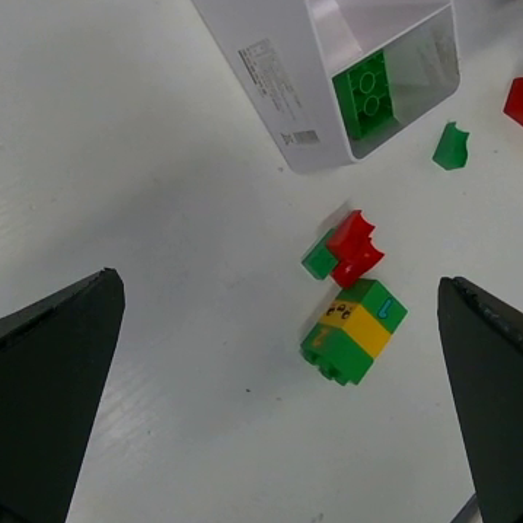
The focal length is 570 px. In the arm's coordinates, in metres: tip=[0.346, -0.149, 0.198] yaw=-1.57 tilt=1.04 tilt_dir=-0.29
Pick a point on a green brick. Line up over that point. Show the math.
Green brick: pixel (364, 95)
Going straight down, the gripper lands at: (147, 275)
Gap right in the picture ≈ 0.124 m
Gap up in the picture ≈ 0.112 m
Picture right, in the arm's axes = (cos(yaw), sin(yaw)) = (cos(-1.57), sin(-1.57)) = (0.001, -1.000)
Picture up, in the arm's axes = (-sin(yaw), cos(yaw)) = (1.000, 0.001)
Move = gap right · picture right + gap up · picture up = 0.124 · (0.001, -1.000) + 0.112 · (1.000, 0.001) = (0.112, -0.124) m
New position = tip + move = (0.346, -0.149) + (0.112, -0.124) = (0.458, -0.273) m
Length of the move = √(0.112² + (-0.124)²) = 0.167 m
Lined up before moving (within 0.02 m)? 0.167 ≥ 0.02, so no
